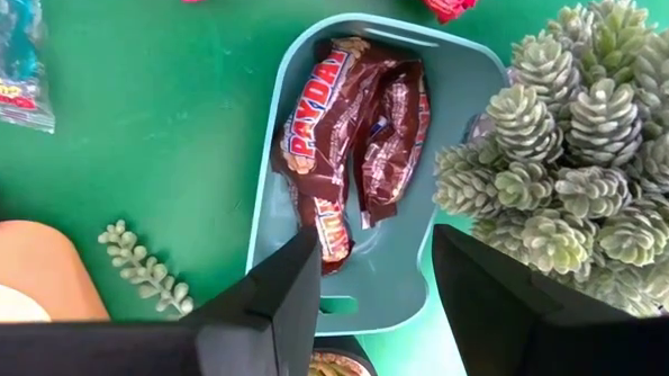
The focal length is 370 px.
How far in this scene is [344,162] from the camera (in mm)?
196

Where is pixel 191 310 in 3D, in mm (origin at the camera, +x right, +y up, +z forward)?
(-86, -74, 222)

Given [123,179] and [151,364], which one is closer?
[151,364]

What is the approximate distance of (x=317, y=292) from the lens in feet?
0.314

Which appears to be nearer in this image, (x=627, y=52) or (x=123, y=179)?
(x=627, y=52)

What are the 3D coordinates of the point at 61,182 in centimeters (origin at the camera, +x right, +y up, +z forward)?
(-13.7, 0.3, 18.3)

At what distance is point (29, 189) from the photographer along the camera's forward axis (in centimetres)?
18.1

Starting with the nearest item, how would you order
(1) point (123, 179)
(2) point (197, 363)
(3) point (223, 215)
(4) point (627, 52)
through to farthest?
(2) point (197, 363) → (4) point (627, 52) → (1) point (123, 179) → (3) point (223, 215)

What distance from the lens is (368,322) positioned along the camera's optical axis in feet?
0.681

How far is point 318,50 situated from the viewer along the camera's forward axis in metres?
0.179

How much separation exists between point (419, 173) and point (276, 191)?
3.39 inches

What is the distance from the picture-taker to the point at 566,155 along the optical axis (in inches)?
5.48

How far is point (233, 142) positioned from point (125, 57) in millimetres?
62

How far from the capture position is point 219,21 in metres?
0.170

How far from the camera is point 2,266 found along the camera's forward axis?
0.490ft

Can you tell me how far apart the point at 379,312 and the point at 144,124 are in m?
0.162

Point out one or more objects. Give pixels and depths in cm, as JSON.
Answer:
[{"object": "green desk", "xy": [150, 117], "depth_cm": 18.1}]
